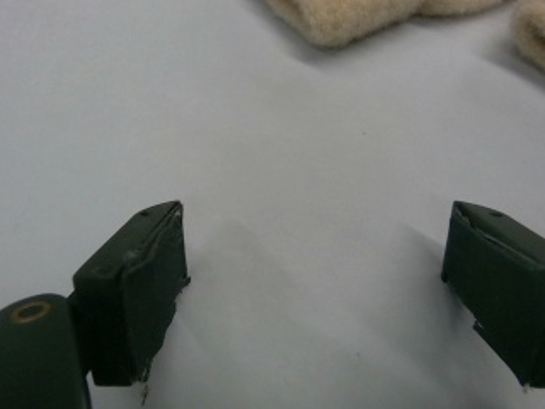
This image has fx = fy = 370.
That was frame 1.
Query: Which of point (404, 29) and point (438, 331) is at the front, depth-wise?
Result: Point (438, 331) is closest.
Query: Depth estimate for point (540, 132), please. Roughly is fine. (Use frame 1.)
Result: It's about 5 inches away.
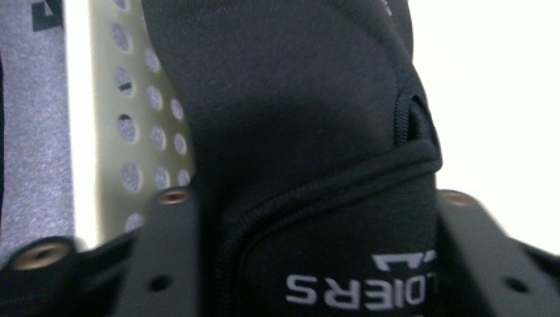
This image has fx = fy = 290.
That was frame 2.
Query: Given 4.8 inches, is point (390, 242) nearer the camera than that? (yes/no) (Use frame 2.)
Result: yes
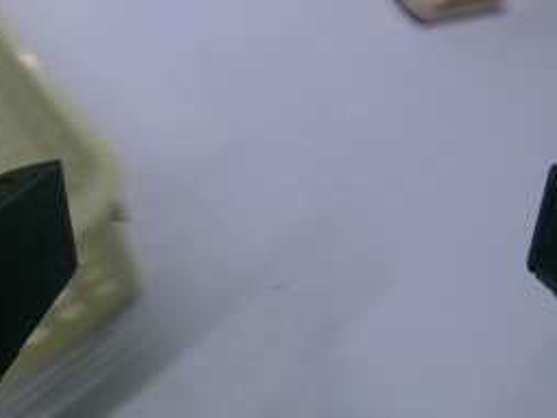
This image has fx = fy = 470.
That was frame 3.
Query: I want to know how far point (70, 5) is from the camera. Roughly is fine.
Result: Looks like 13 inches.
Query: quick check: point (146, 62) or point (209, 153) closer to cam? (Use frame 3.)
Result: That's point (209, 153).
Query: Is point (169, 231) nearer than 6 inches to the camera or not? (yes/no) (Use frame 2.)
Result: yes
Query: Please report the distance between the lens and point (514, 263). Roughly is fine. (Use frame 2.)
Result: Roughly 2 inches from the viewpoint.
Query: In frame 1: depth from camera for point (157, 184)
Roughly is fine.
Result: That's 5 inches.
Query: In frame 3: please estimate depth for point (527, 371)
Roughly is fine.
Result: 8 inches from the camera.
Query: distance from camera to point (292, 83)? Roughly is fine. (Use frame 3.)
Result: Close to 11 inches.
